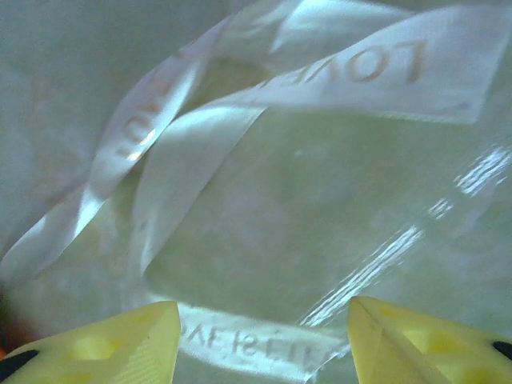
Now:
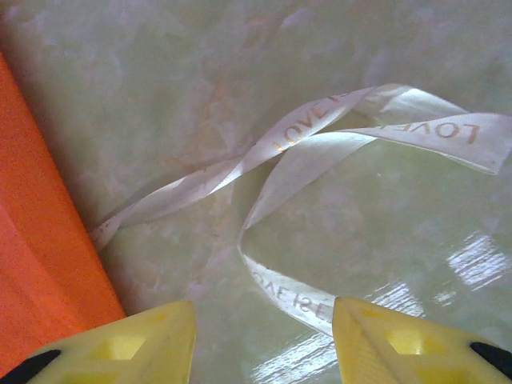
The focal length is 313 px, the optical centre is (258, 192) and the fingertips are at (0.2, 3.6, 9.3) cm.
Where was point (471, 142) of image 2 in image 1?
[416, 78]
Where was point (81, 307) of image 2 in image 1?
out of view
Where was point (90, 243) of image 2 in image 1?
out of view
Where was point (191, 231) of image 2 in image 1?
[88, 278]
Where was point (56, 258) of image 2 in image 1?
out of view
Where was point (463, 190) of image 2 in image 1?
[431, 151]
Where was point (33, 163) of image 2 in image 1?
out of view
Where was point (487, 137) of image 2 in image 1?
[444, 59]
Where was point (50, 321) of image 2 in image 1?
out of view
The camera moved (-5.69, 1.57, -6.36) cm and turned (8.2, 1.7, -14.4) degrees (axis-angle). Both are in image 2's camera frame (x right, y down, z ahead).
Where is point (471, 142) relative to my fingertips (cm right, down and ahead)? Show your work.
Match in image 1: (416, 78)
Lens distortion: small
With the camera's turn undone = (416, 78) rotated by (-8.2, -1.7, 14.4) degrees = (417, 166)
Shift in x = 417 - 471 = -54 px
Pixels from centre = 417 - 258 = 159 px
Depth = (focal length · move right - pixels from centre · move ahead) / shift = (313 · (-5.69) - 159 · (-6.36)) / (-54) = (-1780.97 - (-1011.24)) / (-54) = -769.73 / (-54) = 14.3 cm
Right of the camera ≈ 9.9 cm
Down from the camera ≈ -2.3 cm
Offset = (right, down, depth) - fingertips = (9.9, -2.3, 14.3) - (0.2, 3.6, 9.3) = (9.7, -5.9, 5.0) cm
Between the fingers? no
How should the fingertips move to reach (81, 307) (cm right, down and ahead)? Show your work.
Match in image 1: out of view, so can't triangulate
Estimated depth ≈ 20.2 cm
Right of the camera ≈ -11.6 cm
Down from the camera ≈ 7.5 cm
Offset = (right, down, depth) - fingertips = (-11.6, 7.5, 20.2) - (0.2, 3.6, 9.3) = (-11.8, 3.9, 10.9) cm
Between the fingers? no
